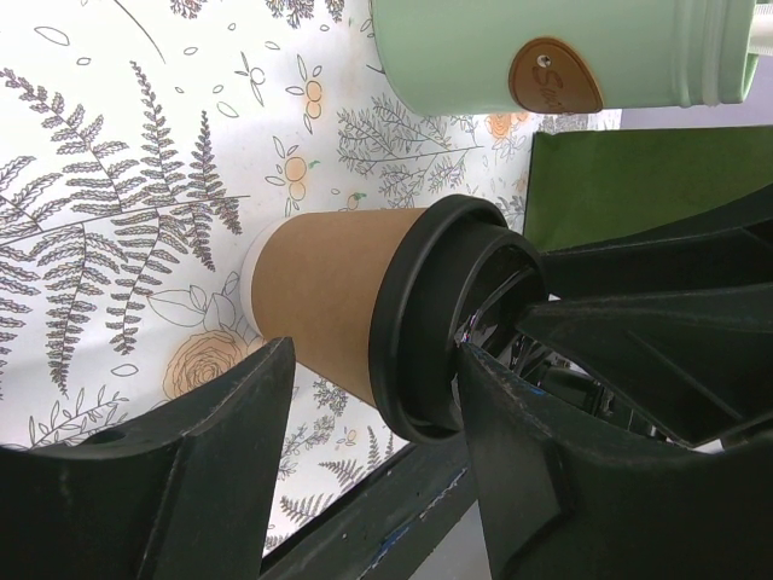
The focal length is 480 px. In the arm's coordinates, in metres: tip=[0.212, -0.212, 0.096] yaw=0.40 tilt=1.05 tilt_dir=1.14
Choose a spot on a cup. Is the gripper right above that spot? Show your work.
Cup: at (377, 293)
Where the gripper would land: (372, 351)
Gap right in the image ≈ 0.001 m
Gap up in the image ≈ 0.019 m
Image right, in the arm's axes = (cos(yaw), sin(yaw)) = (cos(0.40), sin(0.40)) = (0.921, 0.389)
Image up, in the arm's axes = (-sin(yaw), cos(yaw)) = (-0.389, 0.921)
Move = gap right × image right + gap up × image up = 0.001 × (0.921, 0.389) + 0.019 × (-0.389, 0.921) = (-0.006, 0.018) m
Target = tip + move = (0.212, -0.212) + (-0.006, 0.018) = (0.206, -0.194) m
Distance to move = √((-0.006)² + 0.018²) = 0.019 m
Lined up (within 0.02 m)? 0.019 < 0.02, so yes
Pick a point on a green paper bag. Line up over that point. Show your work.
Green paper bag: at (602, 186)
Where the gripper would land: (372, 351)
Gap right in the image ≈ 0.318 m
Gap up in the image ≈ 0.046 m
Image right, in the arm's axes = (cos(yaw), sin(yaw)) = (cos(0.40), sin(0.40)) = (0.921, 0.389)
Image up, in the arm's axes = (-sin(yaw), cos(yaw)) = (-0.389, 0.921)
Move = gap right × image right + gap up × image up = 0.318 × (0.921, 0.389) + 0.046 × (-0.389, 0.921) = (0.275, 0.166) m
Target = tip + move = (0.212, -0.212) + (0.275, 0.166) = (0.487, -0.046) m
Distance to move = √(0.275² + 0.166²) = 0.321 m
Lined up before the move (within 0.02 m)? 0.321 ≥ 0.02, so no
